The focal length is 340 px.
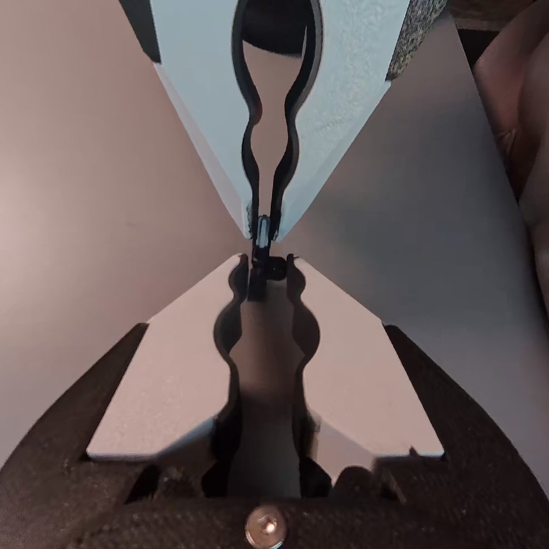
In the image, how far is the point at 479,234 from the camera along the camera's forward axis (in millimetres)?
191

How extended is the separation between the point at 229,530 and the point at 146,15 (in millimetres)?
105

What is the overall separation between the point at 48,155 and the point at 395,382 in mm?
184

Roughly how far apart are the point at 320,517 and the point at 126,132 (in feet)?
0.62

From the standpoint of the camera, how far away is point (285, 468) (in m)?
0.13

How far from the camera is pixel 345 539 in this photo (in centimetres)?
4.7

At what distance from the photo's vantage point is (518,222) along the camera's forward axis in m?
0.20

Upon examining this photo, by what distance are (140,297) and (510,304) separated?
0.595 feet

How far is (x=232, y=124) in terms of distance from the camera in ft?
0.33

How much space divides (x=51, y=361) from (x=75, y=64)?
0.16 metres

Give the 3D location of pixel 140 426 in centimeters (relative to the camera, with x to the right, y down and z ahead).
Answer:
(-2.7, 3.0, 6.6)

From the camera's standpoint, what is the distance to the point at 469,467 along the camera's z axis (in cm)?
6.1

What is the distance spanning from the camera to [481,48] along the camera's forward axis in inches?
11.14

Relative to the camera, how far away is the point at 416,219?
188 mm

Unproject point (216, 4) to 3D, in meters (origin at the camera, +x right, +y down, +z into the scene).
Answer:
(-0.013, -0.061, 0.082)

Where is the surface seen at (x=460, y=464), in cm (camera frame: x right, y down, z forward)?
(3.4, 3.5, 6.1)

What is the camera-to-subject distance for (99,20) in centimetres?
20.8
